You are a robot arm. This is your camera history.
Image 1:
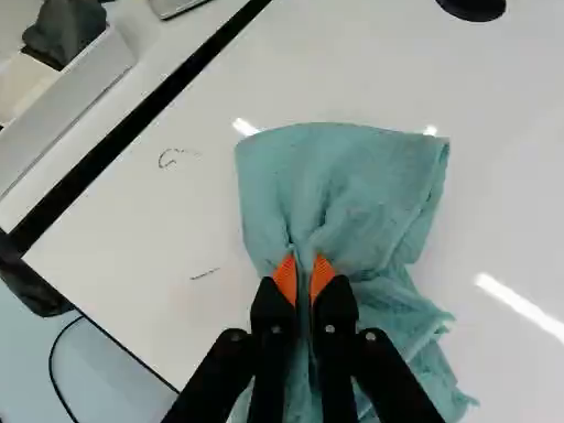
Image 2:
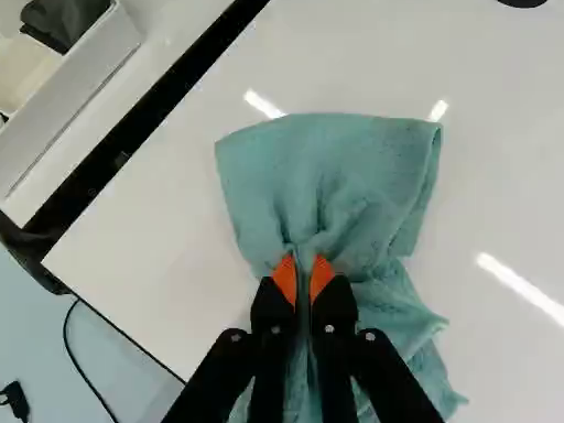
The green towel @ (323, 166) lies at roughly 198 mm from the camera.
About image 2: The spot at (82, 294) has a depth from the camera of 214 mm.
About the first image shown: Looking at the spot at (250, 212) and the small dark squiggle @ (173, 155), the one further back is the small dark squiggle @ (173, 155).
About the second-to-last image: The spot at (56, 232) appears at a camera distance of 230 mm.
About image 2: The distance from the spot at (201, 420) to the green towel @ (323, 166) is 163 mm.
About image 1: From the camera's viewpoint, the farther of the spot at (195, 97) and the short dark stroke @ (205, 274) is the spot at (195, 97).
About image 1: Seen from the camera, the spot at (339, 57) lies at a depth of 280 mm.
